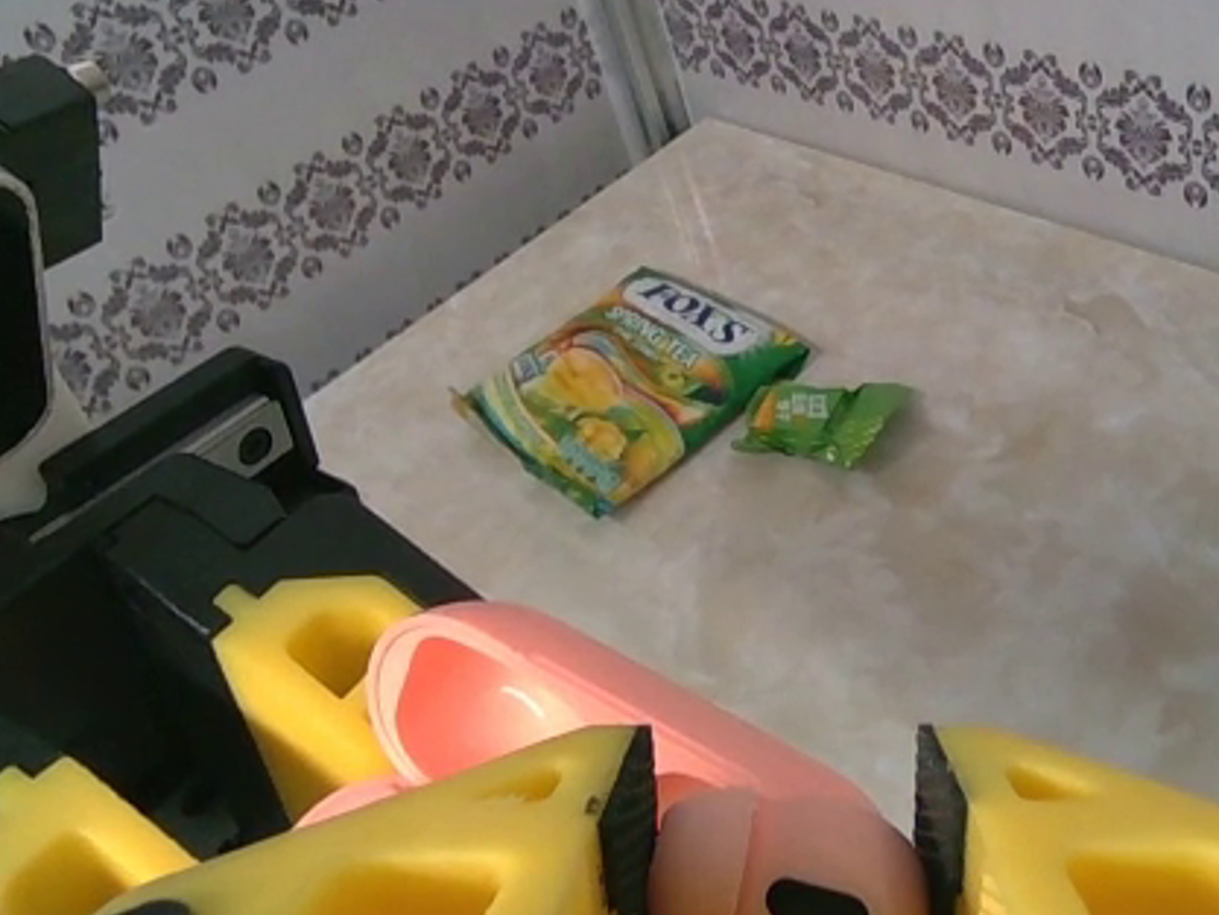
I need the salmon-pink charging case near column 475, row 685 at the salmon-pink earbud near column 799, row 893. Do I move it left or right in the picture?
right
Given a maximum jaw aperture of 80 mm, is the green packet near column 629, row 387 too wide to be grasped between the jaws? (yes/no)
yes
Is the green packet near column 629, row 387 supposed to come closer to the camera or go farther from the camera to get to the salmon-pink earbud near column 799, row 893?
closer
With the camera as the reference point, is the salmon-pink charging case near column 475, row 685 closer or farther than the green packet near column 629, row 387?
closer
can you tell me if the salmon-pink earbud near column 799, row 893 is down or up from the green packet near column 629, row 387 in the picture?
down
